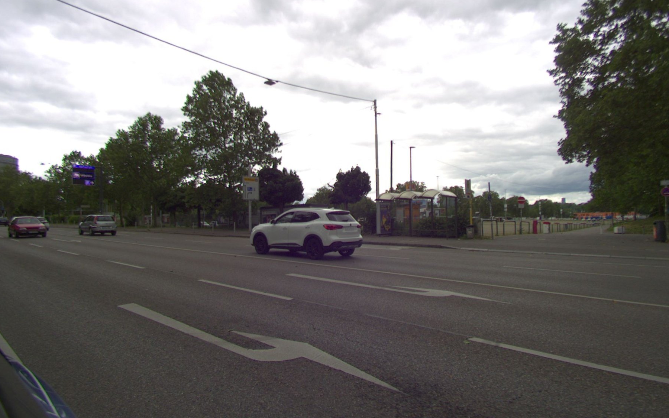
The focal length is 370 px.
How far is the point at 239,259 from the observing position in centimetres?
1183

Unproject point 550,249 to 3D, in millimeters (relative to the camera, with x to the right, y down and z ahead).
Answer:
(8925, 1634, 15244)

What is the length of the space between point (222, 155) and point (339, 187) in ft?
36.5

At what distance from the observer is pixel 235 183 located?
3356 centimetres

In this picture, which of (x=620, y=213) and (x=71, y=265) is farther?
(x=620, y=213)

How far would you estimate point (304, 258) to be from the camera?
12261mm

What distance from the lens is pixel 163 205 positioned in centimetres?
4382

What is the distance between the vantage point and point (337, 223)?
1129cm

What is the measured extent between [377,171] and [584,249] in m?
13.0

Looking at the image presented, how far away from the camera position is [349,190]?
86.4ft

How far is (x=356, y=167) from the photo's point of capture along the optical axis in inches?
1060

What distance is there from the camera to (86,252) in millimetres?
14871

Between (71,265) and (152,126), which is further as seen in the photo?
(152,126)

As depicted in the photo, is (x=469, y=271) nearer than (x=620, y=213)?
Yes

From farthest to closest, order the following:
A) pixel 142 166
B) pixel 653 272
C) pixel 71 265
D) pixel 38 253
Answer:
pixel 142 166 > pixel 38 253 > pixel 71 265 > pixel 653 272

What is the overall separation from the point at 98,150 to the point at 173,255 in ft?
161

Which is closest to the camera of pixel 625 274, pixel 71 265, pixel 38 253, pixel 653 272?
pixel 625 274

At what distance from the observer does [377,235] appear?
1134 centimetres

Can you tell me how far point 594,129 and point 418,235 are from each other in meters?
10.8

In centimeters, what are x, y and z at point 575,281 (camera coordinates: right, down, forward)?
(510, 149, 783)

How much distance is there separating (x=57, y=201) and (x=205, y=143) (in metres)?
58.6

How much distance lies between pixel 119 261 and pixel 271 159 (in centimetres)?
2217

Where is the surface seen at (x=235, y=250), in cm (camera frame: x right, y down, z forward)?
(-413, 168, 1551)
